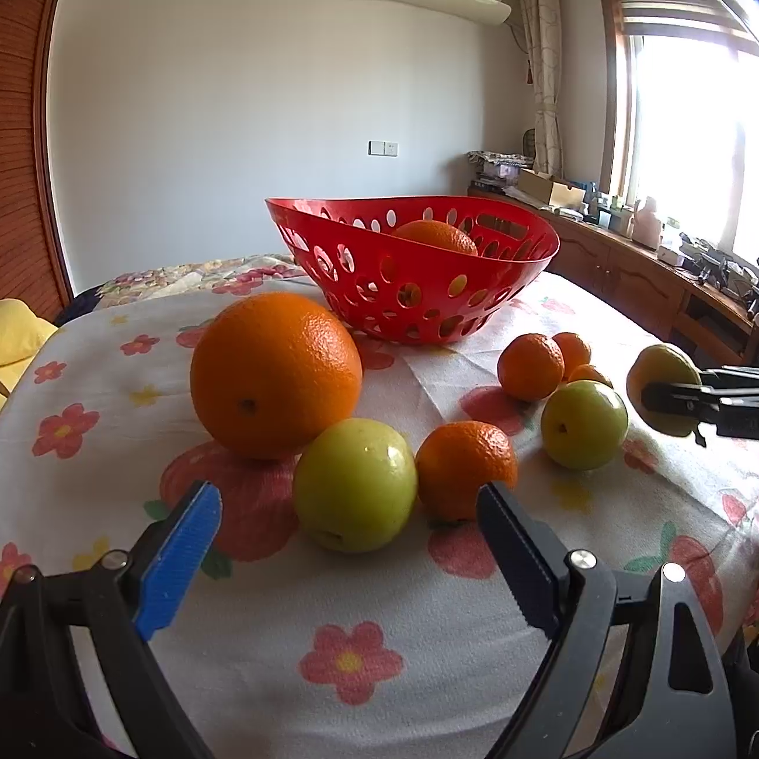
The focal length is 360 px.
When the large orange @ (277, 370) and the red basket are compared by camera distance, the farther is the red basket.
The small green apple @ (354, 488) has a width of 5 centimeters.
